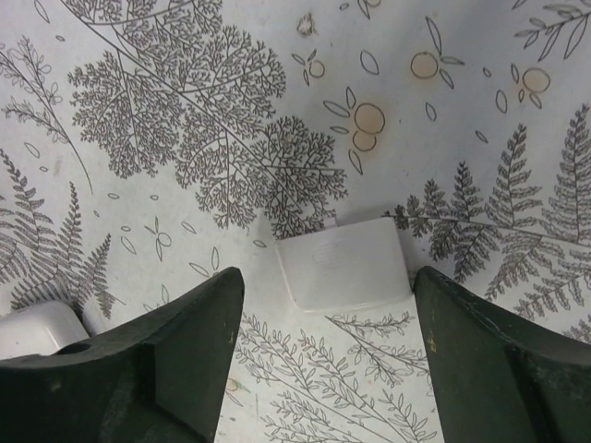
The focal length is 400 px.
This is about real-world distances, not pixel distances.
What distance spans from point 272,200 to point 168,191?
47 millimetres

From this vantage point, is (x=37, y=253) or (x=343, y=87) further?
(x=37, y=253)

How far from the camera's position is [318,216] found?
15.4 centimetres

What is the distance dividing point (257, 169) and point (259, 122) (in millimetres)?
18

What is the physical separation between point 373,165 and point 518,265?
6.3 cm

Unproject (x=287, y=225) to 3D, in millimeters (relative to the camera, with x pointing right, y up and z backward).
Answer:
(-3, -2, -160)

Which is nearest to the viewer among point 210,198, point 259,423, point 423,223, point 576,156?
point 576,156

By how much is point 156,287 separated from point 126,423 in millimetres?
132

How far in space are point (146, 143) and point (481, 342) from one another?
0.145m

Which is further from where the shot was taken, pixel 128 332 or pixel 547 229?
pixel 547 229

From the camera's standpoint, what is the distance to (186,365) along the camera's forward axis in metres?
0.094

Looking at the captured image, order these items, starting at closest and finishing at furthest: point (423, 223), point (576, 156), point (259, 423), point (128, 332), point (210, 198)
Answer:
point (128, 332) → point (576, 156) → point (423, 223) → point (210, 198) → point (259, 423)

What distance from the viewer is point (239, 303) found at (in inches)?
5.68

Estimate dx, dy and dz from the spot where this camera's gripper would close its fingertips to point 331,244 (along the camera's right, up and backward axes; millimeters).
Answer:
(2, 11, -4)

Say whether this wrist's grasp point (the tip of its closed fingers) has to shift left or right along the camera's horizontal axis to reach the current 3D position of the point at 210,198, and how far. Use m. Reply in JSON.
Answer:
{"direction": "left", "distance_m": 0.047}

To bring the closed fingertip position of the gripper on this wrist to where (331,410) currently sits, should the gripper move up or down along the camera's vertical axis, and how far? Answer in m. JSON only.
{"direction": "down", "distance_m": 0.069}

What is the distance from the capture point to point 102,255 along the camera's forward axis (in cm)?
19.8

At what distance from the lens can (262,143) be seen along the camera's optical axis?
5.98 inches

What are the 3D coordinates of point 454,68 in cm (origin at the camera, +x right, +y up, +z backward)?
(5.0, 4.8, -12.2)

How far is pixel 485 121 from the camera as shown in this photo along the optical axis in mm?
124

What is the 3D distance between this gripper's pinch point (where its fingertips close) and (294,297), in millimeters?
24

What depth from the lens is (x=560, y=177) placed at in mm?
121

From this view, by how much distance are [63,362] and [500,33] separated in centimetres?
13.4

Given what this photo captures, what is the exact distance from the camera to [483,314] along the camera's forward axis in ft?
0.297

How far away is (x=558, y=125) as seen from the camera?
0.384ft

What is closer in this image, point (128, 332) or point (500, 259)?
point (128, 332)

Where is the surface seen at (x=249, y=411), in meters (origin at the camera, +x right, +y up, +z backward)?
(-0.023, -0.096, -0.204)
